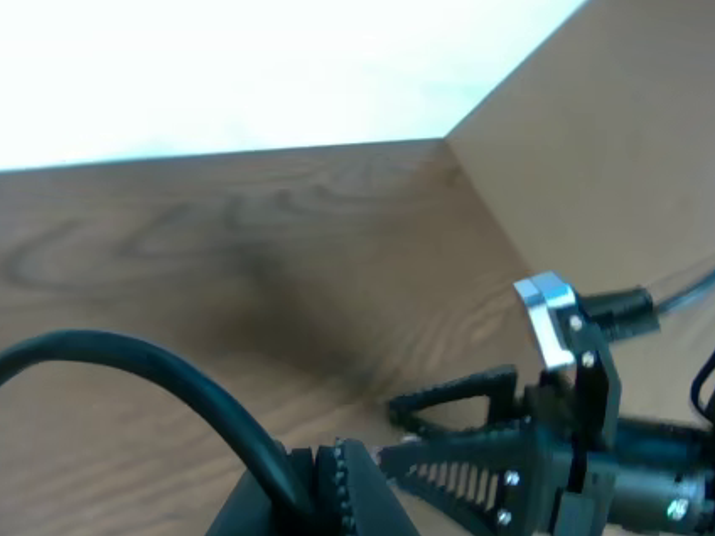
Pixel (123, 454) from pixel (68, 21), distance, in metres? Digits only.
0.337
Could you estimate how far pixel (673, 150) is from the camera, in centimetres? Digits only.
82.9
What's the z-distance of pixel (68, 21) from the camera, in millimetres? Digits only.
390
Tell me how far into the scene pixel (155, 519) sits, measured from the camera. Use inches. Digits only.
16.3
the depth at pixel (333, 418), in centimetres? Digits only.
57.0
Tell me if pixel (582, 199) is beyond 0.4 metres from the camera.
Yes.
